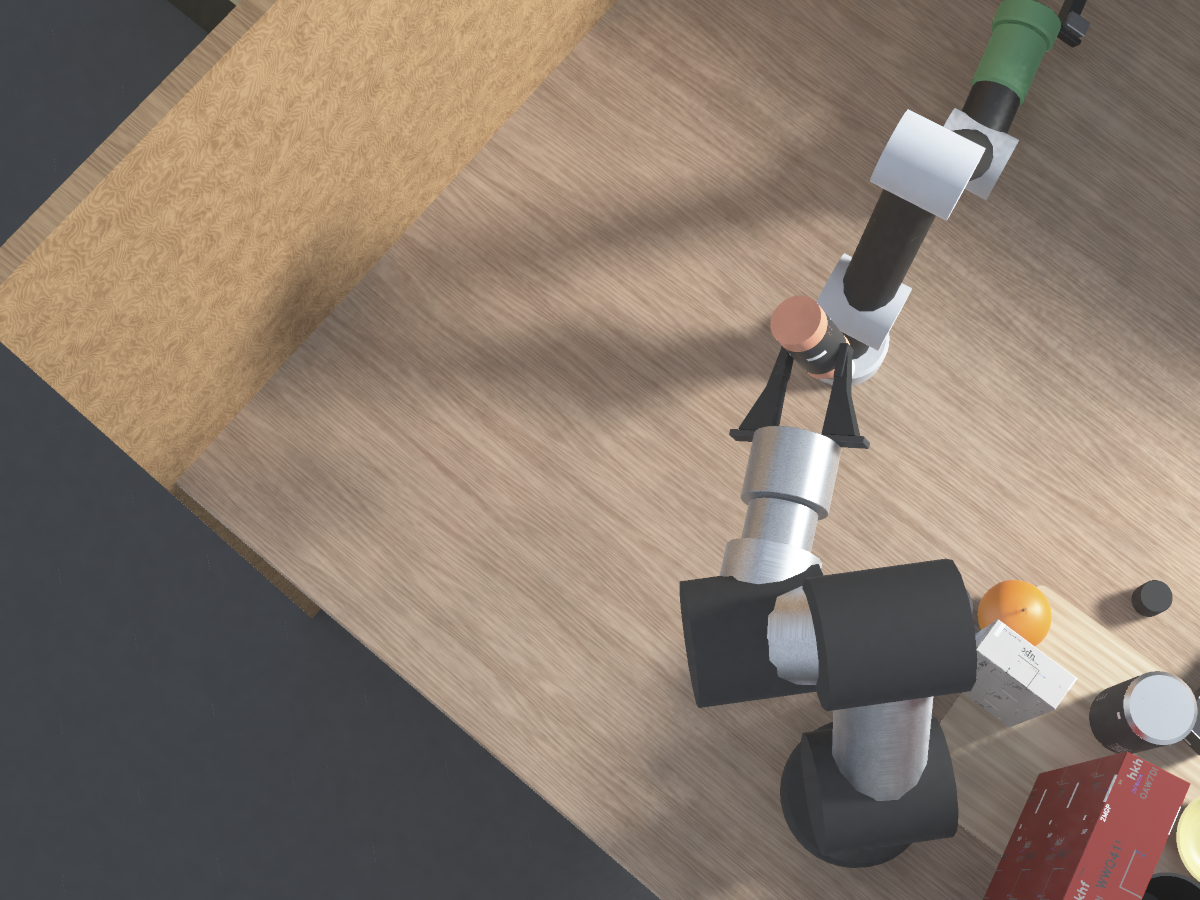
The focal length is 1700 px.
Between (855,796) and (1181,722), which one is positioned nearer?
(855,796)

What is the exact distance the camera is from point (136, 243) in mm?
1306

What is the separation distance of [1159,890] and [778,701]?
1.276 ft

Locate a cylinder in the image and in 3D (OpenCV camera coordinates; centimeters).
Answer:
[1152,598], at (53.4, 14.3, 164.1)

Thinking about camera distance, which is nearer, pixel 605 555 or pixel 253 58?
pixel 253 58

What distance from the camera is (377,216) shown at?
5.502 ft

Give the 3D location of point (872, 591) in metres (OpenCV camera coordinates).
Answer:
(0.207, 0.107, 1.288)

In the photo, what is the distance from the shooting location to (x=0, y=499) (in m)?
2.574

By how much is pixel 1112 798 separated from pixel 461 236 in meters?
0.855

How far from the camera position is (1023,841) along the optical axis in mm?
1549

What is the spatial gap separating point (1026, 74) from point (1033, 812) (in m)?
0.725

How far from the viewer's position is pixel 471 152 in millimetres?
1774

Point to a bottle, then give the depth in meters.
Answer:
(808,336), 1.410 meters

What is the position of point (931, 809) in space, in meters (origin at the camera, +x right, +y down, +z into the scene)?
(0.276, 0.300, 1.416)

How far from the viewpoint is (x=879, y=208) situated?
1.461 meters

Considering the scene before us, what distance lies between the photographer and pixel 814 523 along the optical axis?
1.406m

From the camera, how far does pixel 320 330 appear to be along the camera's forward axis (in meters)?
1.742

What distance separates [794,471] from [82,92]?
5.829 ft

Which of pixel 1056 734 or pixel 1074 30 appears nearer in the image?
pixel 1056 734
